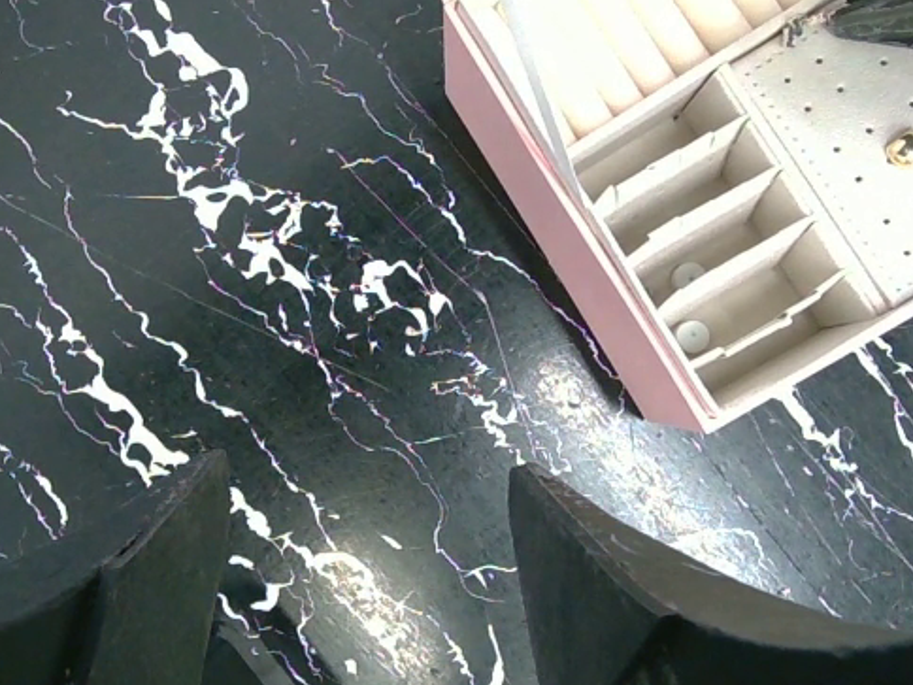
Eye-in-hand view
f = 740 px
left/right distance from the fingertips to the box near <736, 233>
From here, 0.133 m to the right.
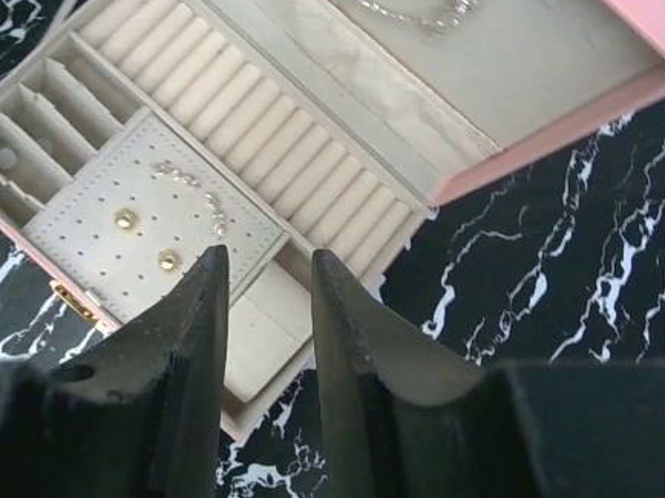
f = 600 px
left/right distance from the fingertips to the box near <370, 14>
From here, 0.050 m to the right.
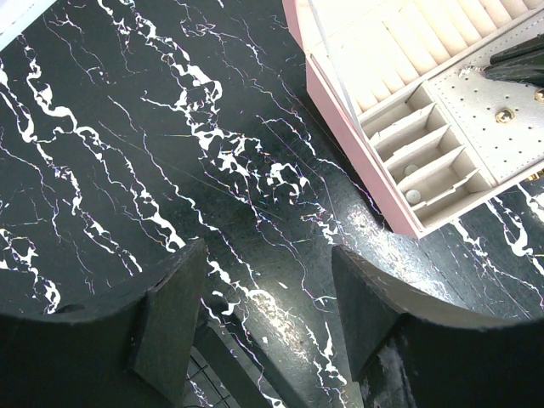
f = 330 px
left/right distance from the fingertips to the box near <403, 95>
From here, 0.105 m to the right.
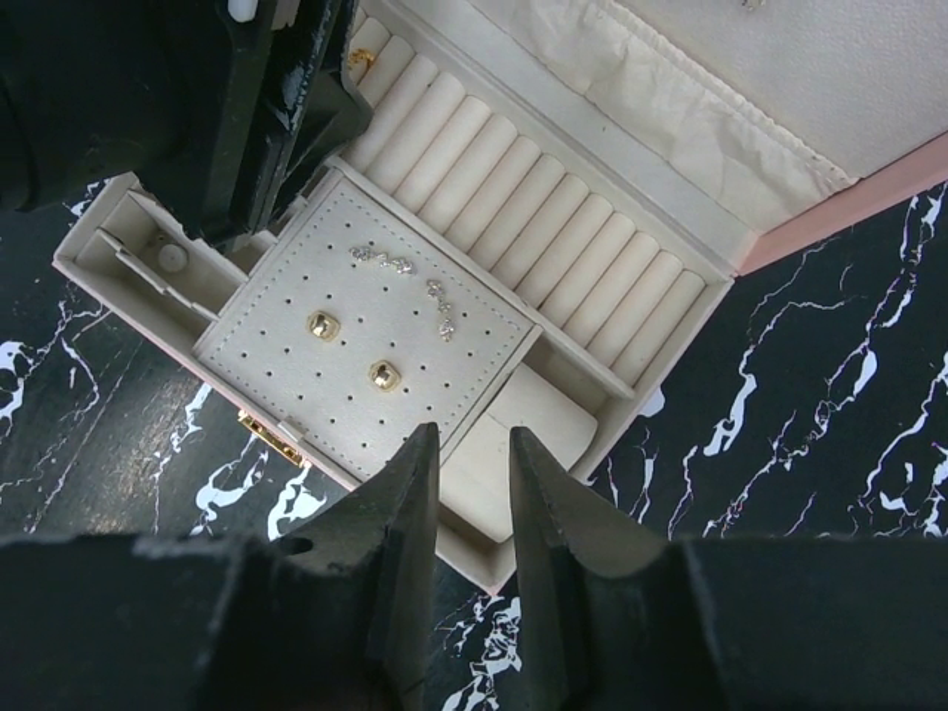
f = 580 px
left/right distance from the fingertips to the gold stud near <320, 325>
From here, 0.064 m to the left.
